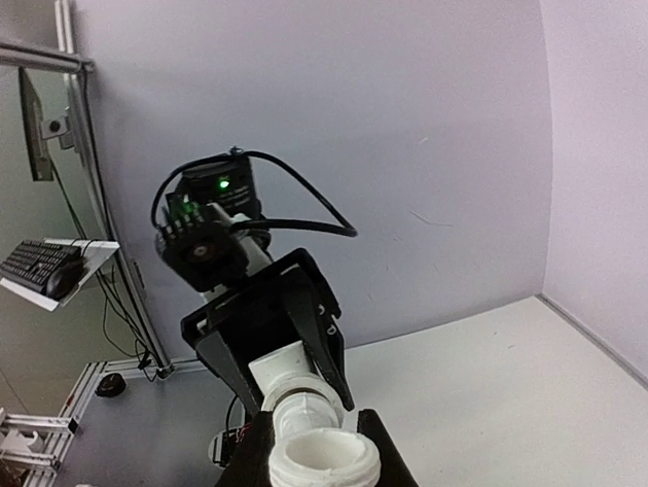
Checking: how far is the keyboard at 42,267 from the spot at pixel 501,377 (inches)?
My estimate is 40.3 inches.

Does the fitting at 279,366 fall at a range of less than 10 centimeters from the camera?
No.

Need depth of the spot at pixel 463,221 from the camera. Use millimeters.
Close to 805 millimeters.

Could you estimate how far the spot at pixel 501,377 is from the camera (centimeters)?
The camera is 64.0 centimeters from the spot at pixel 501,377.

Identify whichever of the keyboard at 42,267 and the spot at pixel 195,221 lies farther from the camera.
That's the keyboard at 42,267.

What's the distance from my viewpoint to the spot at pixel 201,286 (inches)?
Close to 7.5 inches.

